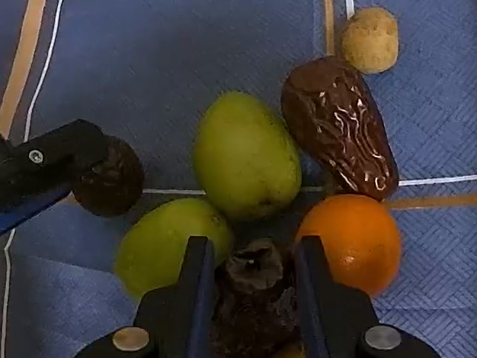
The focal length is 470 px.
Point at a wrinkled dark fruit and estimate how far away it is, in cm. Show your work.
Location: (328, 110)
Edges: (303, 150), (380, 114)
Apparent size = √((380 - 303)² + (150 - 114)²) = 85 px
Real size ≈ 2.9 cm
Distance = focal length × real size / apparent size = 470 × 2.9 / 85 = 16.0 cm
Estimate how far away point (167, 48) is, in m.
0.23
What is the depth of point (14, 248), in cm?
24.0
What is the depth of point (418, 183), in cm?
15.4
